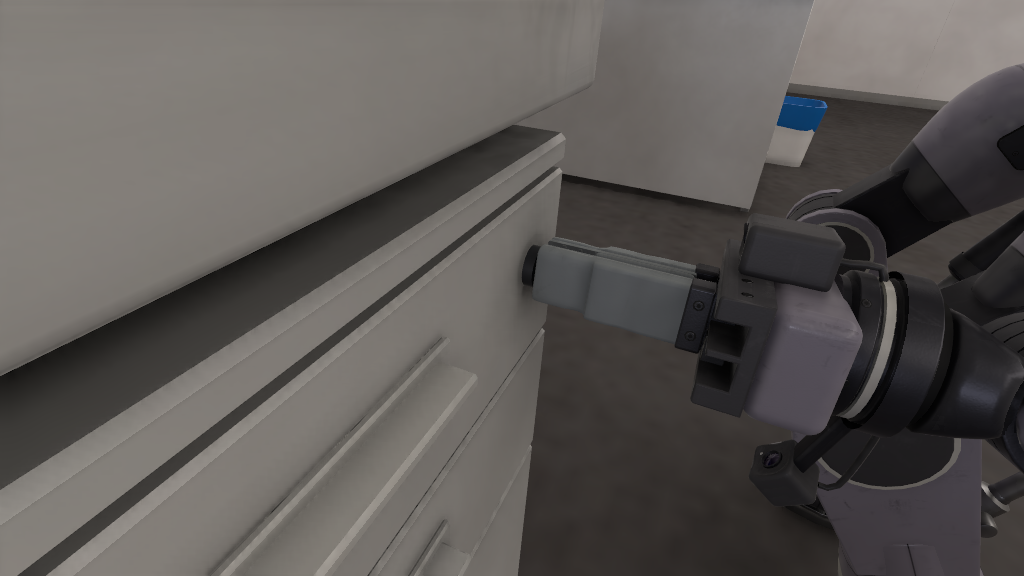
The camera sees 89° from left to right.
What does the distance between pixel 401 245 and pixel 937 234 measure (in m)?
2.234

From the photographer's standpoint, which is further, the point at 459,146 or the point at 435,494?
the point at 435,494

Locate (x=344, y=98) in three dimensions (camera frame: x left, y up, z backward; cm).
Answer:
(3.4, 3.8, -10.5)

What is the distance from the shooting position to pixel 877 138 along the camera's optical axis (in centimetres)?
304.5

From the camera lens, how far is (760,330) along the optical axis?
0.195 m

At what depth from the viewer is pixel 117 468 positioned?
0.090 metres

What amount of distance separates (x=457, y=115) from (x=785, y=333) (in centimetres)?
13.9

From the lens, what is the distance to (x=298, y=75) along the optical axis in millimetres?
93

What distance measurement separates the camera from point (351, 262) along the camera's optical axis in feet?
0.468

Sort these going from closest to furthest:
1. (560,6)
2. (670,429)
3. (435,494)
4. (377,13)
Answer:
(377,13), (560,6), (435,494), (670,429)

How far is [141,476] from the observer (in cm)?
9.5

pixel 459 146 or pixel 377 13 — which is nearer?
pixel 377 13

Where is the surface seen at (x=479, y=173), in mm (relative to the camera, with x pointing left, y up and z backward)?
(13, 47, -214)

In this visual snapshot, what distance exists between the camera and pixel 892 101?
410.0 centimetres

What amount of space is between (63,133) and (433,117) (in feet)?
0.282

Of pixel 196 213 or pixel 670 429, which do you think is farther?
pixel 670 429

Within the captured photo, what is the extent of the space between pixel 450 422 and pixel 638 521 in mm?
640

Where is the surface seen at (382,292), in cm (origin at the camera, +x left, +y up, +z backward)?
(3.8, -0.1, -15.3)

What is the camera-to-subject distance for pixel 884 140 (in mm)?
3011

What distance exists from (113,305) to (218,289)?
56 mm

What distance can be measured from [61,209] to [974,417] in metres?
0.262

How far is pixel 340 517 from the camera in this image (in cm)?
13.5

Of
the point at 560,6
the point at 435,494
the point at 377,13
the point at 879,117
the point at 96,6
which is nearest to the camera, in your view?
the point at 96,6
